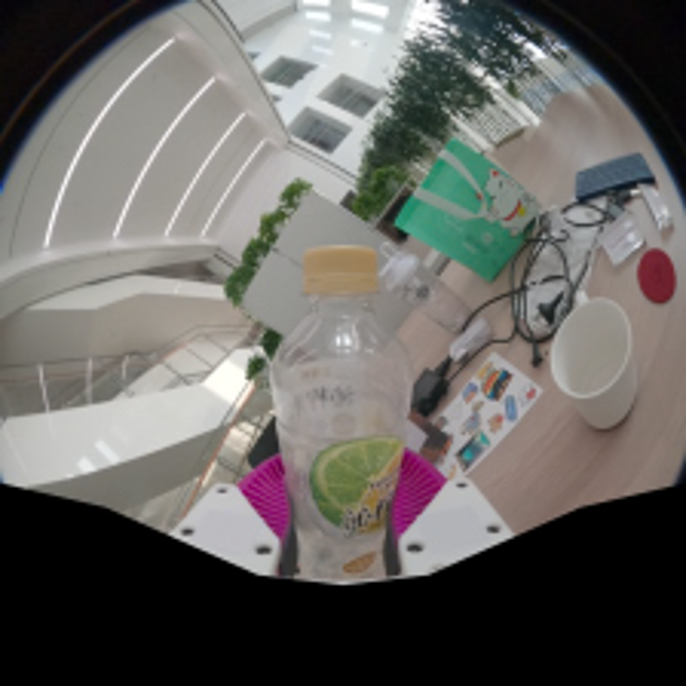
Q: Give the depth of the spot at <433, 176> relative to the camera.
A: 0.43 m
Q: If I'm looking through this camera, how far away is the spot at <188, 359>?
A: 4.94 m
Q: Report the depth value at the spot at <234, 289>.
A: 2.98 m
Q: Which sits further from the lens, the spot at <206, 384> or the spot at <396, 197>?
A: the spot at <206, 384>
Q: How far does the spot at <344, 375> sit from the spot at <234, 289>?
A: 3.23 m
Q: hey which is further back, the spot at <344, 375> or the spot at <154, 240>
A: the spot at <154, 240>
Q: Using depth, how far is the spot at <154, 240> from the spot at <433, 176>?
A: 7.14 m
